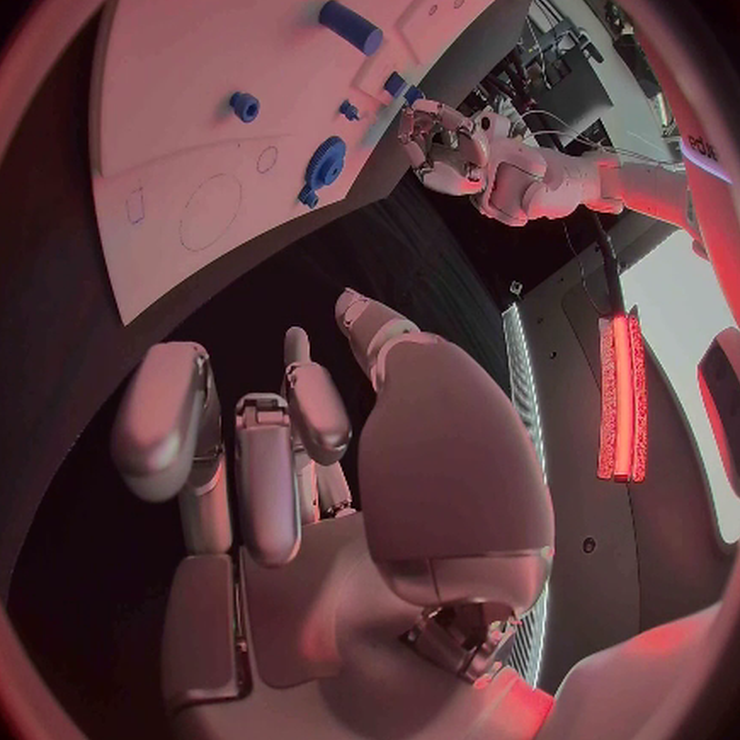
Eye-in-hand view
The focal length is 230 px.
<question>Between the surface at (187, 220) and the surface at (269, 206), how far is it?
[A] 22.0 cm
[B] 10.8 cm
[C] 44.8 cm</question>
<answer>B</answer>
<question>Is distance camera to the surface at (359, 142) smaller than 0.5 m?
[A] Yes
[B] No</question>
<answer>A</answer>
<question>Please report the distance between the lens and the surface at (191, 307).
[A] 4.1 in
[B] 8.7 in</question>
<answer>B</answer>
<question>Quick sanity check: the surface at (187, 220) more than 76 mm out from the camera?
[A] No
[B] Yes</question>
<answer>B</answer>
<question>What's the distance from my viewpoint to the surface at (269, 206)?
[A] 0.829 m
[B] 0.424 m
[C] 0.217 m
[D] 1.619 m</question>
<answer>C</answer>
